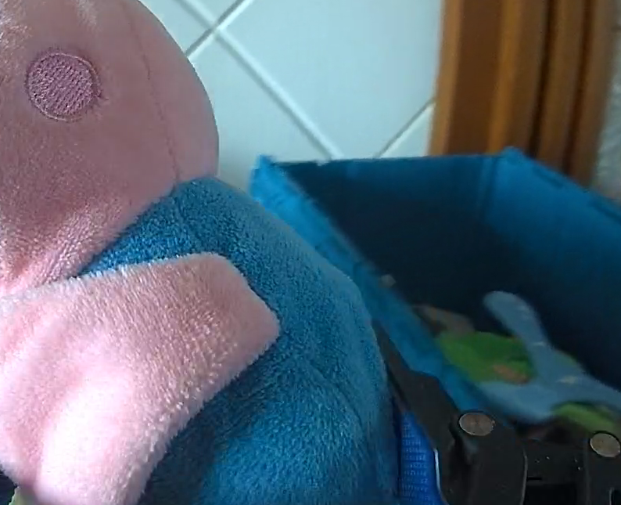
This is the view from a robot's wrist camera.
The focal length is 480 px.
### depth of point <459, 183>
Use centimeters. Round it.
70cm

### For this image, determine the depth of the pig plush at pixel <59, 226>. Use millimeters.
77mm

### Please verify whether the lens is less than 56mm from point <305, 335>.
no

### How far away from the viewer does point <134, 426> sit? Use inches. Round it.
3in

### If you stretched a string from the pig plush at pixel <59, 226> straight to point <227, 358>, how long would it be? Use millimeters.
38mm

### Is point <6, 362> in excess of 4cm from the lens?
yes

